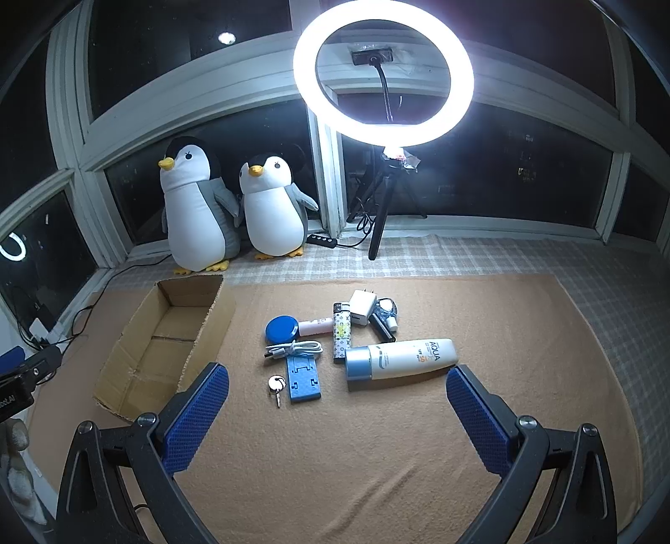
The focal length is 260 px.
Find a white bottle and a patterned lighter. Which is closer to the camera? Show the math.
White bottle: at (402, 359), depth ≈ 29.8 cm
Patterned lighter: at (340, 335), depth ≈ 34.6 cm
Compare the depths: 29.8 < 34.6
Closer to the camera: white bottle
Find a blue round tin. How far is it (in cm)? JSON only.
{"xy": [282, 329], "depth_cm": 37.0}
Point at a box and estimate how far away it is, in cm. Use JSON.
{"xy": [163, 347], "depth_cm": 36.5}
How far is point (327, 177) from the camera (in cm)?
48.7
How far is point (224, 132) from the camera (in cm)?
46.3
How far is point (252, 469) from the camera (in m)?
0.229
